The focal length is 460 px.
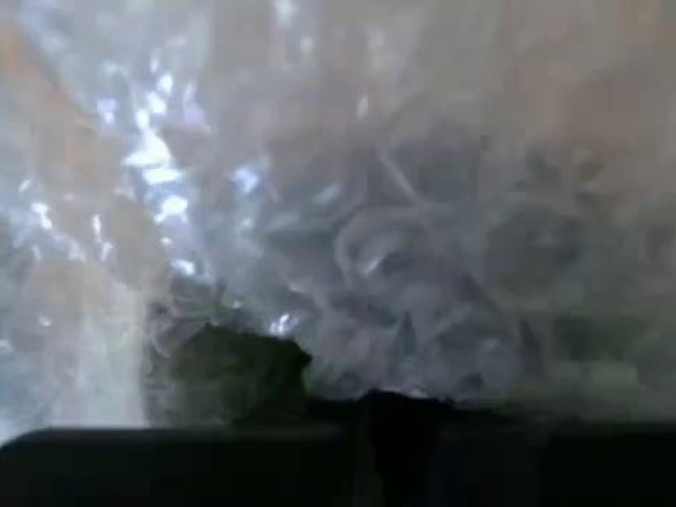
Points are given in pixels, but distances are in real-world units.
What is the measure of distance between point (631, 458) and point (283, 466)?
26 millimetres

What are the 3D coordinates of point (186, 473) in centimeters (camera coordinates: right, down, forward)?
(-1.1, 1.7, 3.4)

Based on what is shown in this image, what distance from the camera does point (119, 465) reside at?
3.3cm

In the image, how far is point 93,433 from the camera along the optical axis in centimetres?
3.3

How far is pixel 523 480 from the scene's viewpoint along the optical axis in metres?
0.040

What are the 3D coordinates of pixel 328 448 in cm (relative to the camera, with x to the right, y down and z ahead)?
(-0.1, 1.4, 3.4)

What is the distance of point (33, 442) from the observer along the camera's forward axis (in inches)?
1.27

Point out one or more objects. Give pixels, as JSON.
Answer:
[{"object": "wrap", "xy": [435, 211]}]

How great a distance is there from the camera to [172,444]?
0.107 feet

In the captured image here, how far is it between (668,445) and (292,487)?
0.029 m

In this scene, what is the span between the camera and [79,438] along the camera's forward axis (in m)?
0.032

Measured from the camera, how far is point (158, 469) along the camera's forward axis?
3.3cm

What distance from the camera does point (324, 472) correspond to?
3.4cm
